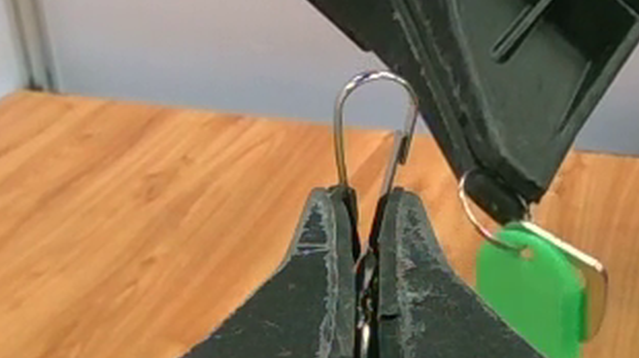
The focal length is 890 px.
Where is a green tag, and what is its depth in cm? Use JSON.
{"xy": [526, 280], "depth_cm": 16.6}
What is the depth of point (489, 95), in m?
0.18
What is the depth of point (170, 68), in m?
1.01
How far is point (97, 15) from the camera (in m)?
1.01
